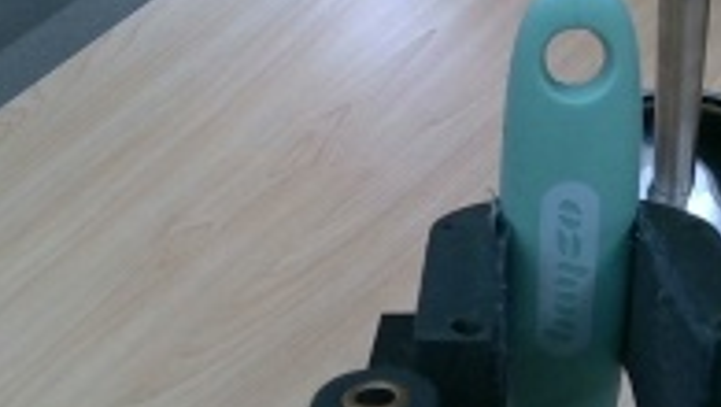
Measured in 3D, the distance from the teal utensil handle at (571,209) to the spot at pixel (308,327) is twenty-nine centimetres.
The range from the camera to the teal utensil handle at (571,209) is ten centimetres.
Taking depth into account, the spot at pixel (619,205) and the spot at pixel (412,275) are twenty-eight centimetres apart.
Measured from the camera, the farther of the spot at pixel (412,275) and the spot at pixel (619,205) is the spot at pixel (412,275).
Of the spot at pixel (308,327) and the spot at pixel (556,234), the more distant from the viewpoint is the spot at pixel (308,327).
